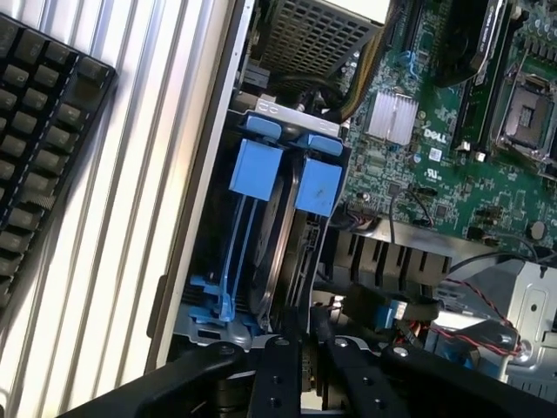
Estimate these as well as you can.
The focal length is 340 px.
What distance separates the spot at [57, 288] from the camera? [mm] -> 303 millimeters.
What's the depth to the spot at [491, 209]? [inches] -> 14.3 inches.
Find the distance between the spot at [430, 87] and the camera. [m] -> 0.339 meters.
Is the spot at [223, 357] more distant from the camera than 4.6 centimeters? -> Yes.
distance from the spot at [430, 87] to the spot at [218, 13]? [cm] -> 21.8 centimeters.
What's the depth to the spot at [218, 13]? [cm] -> 31.6 centimeters.
